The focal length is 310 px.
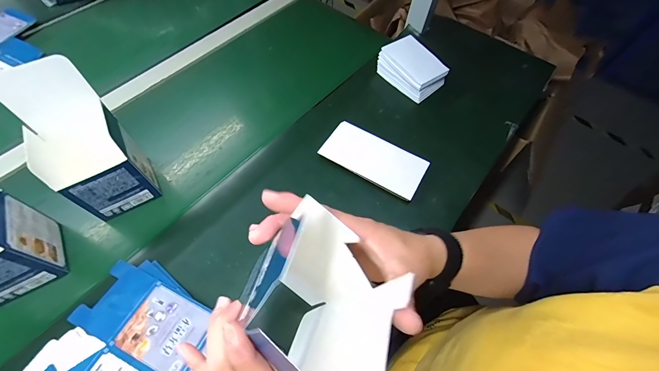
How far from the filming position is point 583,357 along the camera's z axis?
190 millimetres

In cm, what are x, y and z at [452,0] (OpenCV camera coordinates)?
(46.1, -69.2, 115.5)

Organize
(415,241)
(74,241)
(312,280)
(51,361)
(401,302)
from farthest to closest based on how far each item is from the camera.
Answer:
1. (74,241)
2. (51,361)
3. (312,280)
4. (415,241)
5. (401,302)

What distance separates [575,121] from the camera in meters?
1.389

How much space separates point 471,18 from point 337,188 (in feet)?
2.875

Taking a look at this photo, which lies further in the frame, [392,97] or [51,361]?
[392,97]

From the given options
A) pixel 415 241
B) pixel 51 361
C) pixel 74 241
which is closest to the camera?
pixel 415 241

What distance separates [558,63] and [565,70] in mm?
29

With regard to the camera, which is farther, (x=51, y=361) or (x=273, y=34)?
(x=273, y=34)

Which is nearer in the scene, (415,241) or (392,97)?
(415,241)

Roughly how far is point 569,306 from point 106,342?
444 mm

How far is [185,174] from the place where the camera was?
0.468m

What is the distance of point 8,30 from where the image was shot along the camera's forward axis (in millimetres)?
568

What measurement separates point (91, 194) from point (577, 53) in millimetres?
1200

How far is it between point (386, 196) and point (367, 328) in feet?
0.924

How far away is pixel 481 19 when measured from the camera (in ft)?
3.256

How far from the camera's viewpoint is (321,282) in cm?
27.8

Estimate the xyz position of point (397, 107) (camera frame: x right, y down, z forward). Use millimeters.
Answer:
(123, -140, 555)

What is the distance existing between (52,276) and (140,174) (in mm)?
158

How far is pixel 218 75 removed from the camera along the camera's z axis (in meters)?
0.998

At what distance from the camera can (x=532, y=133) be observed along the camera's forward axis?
46.83 inches

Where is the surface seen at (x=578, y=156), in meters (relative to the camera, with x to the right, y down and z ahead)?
(1.010, -0.119, 1.248)

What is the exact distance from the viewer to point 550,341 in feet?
0.685
